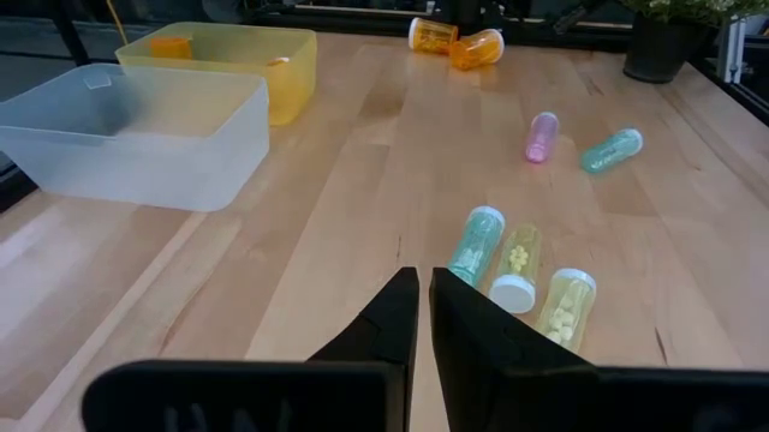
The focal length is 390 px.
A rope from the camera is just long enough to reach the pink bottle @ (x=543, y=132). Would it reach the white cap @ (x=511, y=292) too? yes
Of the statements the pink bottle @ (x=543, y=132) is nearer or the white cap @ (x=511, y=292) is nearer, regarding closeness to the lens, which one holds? the white cap is nearer
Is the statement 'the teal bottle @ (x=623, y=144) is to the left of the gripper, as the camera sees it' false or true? false
